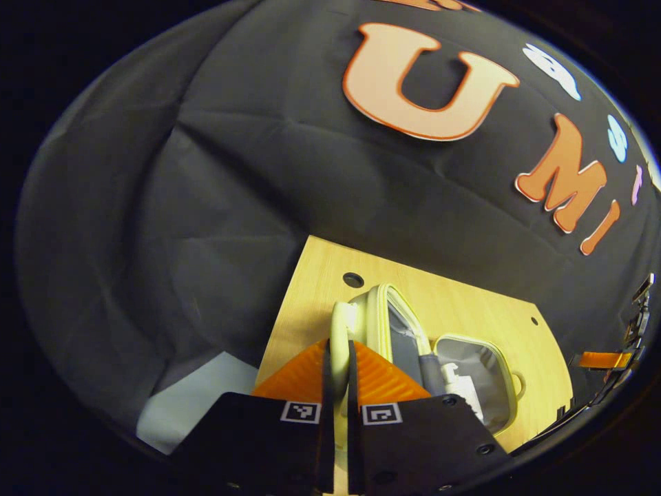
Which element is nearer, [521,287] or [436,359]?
[436,359]

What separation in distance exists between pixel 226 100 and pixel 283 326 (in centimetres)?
56.1

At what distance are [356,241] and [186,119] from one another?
0.596m

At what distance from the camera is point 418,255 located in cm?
61.0

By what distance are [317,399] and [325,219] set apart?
540 millimetres

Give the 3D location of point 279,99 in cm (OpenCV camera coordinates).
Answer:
(-11.2, -35.2, 35.4)

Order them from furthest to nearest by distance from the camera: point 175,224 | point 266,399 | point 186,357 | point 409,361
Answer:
point 186,357 → point 175,224 → point 409,361 → point 266,399

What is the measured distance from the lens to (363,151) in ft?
1.426

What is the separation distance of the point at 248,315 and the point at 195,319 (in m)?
0.212

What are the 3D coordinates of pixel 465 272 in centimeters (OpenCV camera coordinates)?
(43.8, 8.9, 61.9)

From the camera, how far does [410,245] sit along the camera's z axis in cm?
58.9

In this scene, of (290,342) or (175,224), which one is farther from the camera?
(175,224)

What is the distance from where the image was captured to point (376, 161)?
443 mm

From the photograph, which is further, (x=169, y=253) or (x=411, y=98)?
(x=169, y=253)

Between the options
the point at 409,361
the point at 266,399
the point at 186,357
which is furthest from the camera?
the point at 186,357

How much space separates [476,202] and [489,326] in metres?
0.467

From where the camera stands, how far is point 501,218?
1.509 ft

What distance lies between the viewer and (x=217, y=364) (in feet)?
2.839

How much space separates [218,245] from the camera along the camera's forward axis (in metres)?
0.573

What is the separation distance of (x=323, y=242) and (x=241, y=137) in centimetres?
40.6

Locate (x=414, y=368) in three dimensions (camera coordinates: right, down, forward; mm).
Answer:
(134, 222, 290)

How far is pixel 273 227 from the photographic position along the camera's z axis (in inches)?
24.30

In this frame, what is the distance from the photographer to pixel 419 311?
53.6cm
